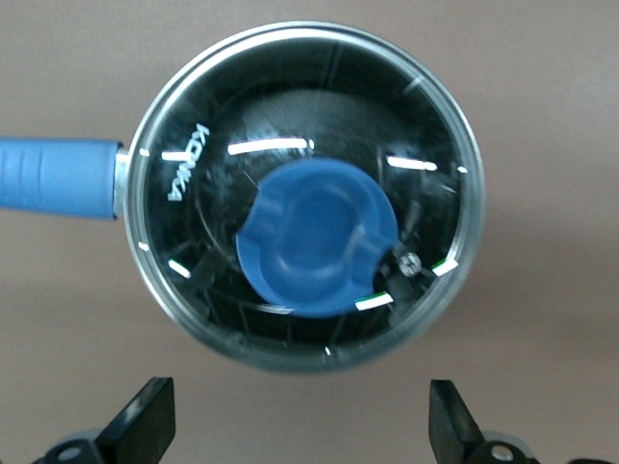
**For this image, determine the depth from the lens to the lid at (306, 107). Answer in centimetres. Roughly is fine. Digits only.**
19

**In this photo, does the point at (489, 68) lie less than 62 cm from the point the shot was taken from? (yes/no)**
Yes.

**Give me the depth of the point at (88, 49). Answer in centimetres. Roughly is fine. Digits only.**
27

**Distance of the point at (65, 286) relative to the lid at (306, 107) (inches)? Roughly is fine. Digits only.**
9

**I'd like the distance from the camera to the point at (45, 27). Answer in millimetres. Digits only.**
262

